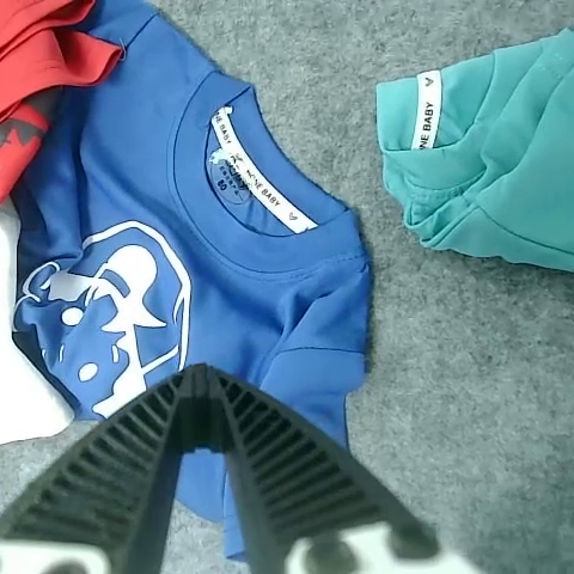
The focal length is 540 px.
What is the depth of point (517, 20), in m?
0.267
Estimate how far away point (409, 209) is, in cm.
25.8
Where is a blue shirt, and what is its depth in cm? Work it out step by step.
Location: (160, 268)
Endpoints: (14, 200), (359, 234)
Size in pixels = √((359 - 14)² + (234 - 200)²) = 347 px
True size ≈ 20.6 cm
Distance from the camera = focal length × true size / size in pixels = 540 × 20.6 / 347 = 32.1 cm
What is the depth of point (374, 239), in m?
0.280
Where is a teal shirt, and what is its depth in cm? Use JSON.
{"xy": [519, 179], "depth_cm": 22.0}
